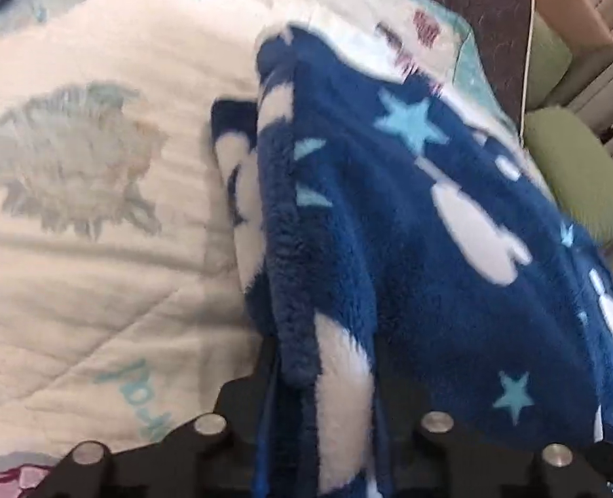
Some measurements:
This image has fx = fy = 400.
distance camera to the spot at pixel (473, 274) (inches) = 6
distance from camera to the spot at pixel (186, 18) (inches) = 10
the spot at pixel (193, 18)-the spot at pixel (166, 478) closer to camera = spot at pixel (166, 478)
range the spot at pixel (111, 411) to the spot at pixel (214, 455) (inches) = 2
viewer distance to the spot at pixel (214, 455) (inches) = 3
